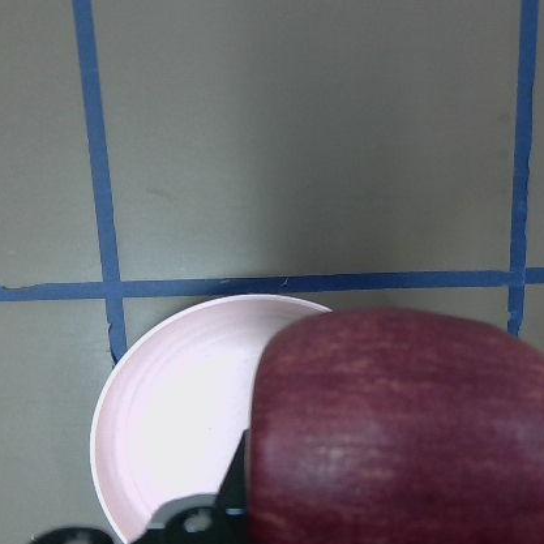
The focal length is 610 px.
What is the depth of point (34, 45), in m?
0.330
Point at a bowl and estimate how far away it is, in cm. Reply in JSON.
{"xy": [172, 407], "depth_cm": 37.1}
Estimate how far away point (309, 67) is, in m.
0.340
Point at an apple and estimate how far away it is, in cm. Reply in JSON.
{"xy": [422, 488], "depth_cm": 11.4}
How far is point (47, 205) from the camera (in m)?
0.349
